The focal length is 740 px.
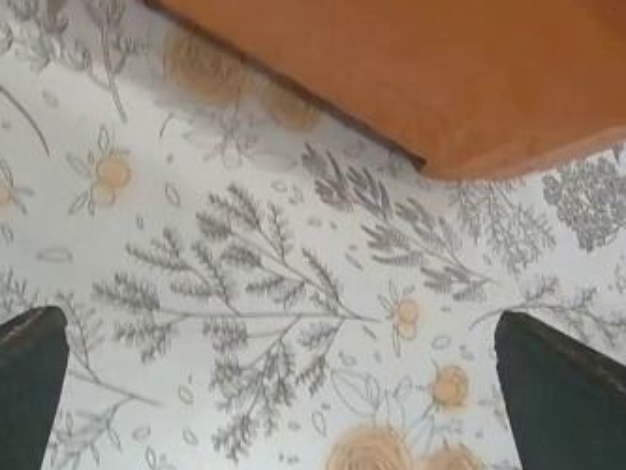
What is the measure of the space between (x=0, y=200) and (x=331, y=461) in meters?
0.159

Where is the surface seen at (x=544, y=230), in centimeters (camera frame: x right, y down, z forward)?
(11.6, -0.2, 37.5)

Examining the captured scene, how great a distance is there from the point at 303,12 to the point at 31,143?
10.9 cm

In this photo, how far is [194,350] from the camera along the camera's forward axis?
0.902 feet

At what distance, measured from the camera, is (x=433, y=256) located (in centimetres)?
33.8

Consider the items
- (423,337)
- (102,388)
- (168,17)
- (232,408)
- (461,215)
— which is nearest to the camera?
(102,388)

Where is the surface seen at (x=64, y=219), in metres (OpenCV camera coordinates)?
(-0.090, -0.006, 0.264)

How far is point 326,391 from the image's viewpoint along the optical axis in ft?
0.971

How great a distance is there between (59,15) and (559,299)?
0.864ft

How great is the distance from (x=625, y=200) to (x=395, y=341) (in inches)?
6.91

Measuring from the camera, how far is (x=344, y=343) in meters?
0.306

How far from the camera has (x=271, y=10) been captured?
259mm

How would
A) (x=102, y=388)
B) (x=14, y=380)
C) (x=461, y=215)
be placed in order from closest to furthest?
(x=14, y=380) < (x=102, y=388) < (x=461, y=215)

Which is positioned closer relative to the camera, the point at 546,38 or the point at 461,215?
the point at 546,38

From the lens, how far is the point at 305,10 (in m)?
0.252

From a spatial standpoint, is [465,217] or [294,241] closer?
[294,241]

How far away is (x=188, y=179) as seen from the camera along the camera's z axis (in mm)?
290

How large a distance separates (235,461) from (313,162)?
0.420 feet

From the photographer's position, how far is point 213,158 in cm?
29.8

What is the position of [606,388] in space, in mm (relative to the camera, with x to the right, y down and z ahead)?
(41, 21, 103)

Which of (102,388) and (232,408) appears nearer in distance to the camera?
(102,388)

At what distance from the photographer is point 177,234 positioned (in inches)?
11.13

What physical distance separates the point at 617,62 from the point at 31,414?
0.189m
